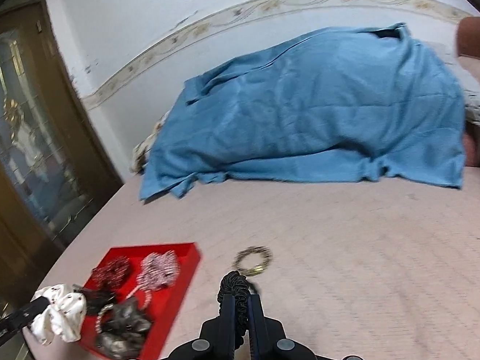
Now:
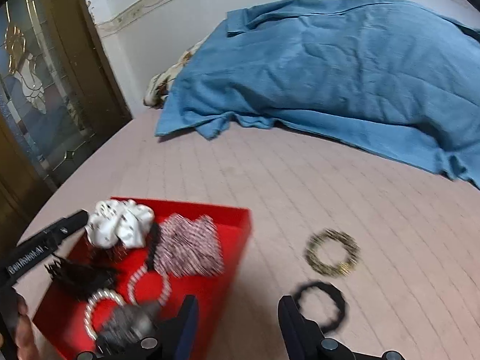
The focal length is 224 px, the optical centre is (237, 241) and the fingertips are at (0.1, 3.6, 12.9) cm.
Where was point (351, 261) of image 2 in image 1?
[265, 263]
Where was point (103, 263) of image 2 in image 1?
[108, 288]
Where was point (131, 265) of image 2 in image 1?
[126, 288]
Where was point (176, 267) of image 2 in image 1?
[152, 284]
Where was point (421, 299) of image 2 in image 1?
[325, 280]
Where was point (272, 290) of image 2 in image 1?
[211, 290]
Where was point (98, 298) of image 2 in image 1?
[105, 309]
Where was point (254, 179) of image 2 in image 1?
[206, 222]
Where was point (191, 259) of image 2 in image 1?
[159, 276]
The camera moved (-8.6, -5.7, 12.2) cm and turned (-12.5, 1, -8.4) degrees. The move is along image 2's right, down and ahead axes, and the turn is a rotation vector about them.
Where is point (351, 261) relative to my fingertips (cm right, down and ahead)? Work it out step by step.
Same point in image 1: (265, 263)
Lens distortion: too large to triangulate
Depth by eye: about 21.8 cm
Right of the camera: about 12.4 cm
Down from the camera: about 2.2 cm
Offset = (right, down, depth) - fingertips = (12.4, 2.2, 21.8) - (0.1, 3.6, 12.9) = (12.3, -1.4, 8.9) cm
Would the fingertips close on that exact spot? no
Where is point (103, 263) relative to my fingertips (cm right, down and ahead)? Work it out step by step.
Same point in image 1: (108, 288)
Lens distortion: too large to triangulate
Depth by eye: about 25.8 cm
Right of the camera: about -17.8 cm
Down from the camera: about 2.8 cm
Offset = (right, down, depth) - fingertips = (-17.8, 2.8, 25.8) - (0.1, 3.6, 12.9) = (-17.9, -0.8, 12.9) cm
Would the fingertips close on that exact spot? no
